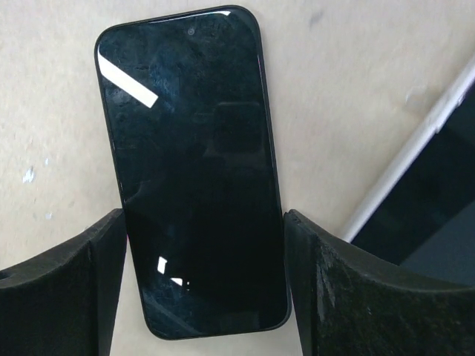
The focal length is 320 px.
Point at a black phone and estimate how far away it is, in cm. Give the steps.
Pixel: (181, 72)
Opposite edges: (119, 187), (274, 163)
Span in the image = sqrt((274 - 119)**2 + (187 - 163)**2) = 157 px
Real span ~ 7.1 cm
Depth = focal length * real span / span in the image = 320 * 7.1 / 157 = 14.5 cm
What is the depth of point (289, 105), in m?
0.145
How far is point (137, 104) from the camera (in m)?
0.141
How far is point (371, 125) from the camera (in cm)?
14.2
